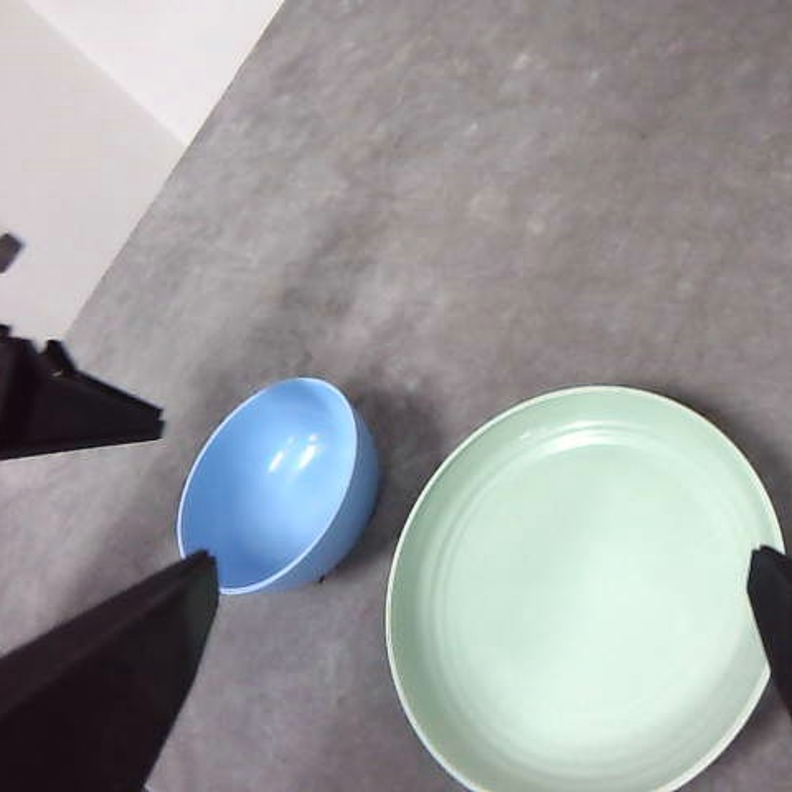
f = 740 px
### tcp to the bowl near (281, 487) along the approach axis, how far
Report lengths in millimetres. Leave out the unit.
339

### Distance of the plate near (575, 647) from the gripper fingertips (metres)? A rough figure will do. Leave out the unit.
0.25

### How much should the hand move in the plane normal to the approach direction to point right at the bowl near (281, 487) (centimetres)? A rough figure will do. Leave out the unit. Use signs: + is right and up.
[-14, -17]

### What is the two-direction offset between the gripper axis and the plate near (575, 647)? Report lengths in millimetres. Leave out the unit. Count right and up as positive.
[43, -166]

